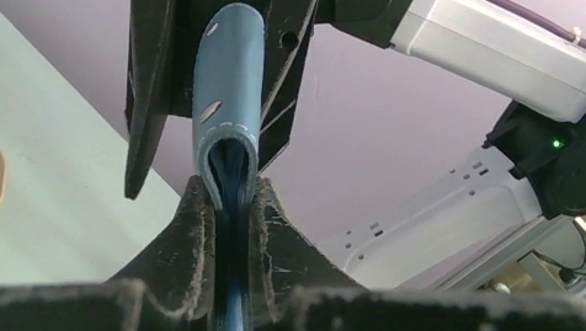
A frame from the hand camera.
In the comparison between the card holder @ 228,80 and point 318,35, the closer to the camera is the card holder @ 228,80.
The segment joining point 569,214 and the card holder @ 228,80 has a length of 41 cm.
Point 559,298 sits 4 cm from the camera.
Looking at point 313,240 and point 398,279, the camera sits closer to point 398,279.
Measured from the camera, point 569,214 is 45 cm away.
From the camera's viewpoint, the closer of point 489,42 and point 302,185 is point 489,42.
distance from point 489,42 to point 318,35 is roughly 39 cm
